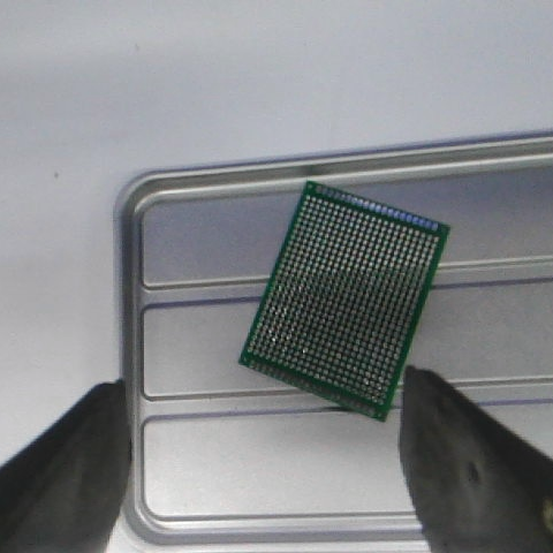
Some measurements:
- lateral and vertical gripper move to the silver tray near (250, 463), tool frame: 0.4 cm left and 7.4 cm down.
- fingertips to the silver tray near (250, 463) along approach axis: 7.4 cm.
